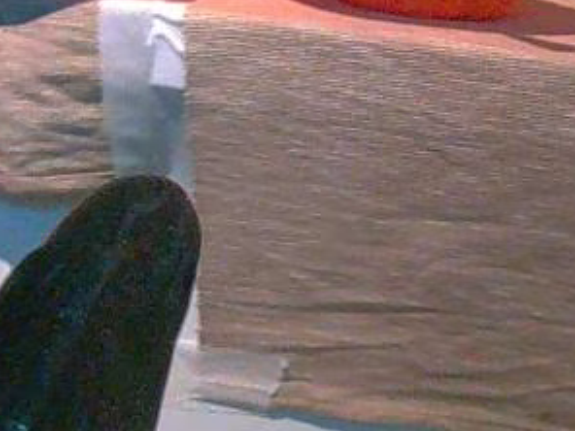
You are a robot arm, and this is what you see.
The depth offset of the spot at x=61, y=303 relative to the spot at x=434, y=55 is -255 mm.
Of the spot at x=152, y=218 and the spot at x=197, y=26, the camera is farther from the spot at x=197, y=26.
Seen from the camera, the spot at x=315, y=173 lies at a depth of 363 mm.
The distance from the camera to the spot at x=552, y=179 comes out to 335 mm.
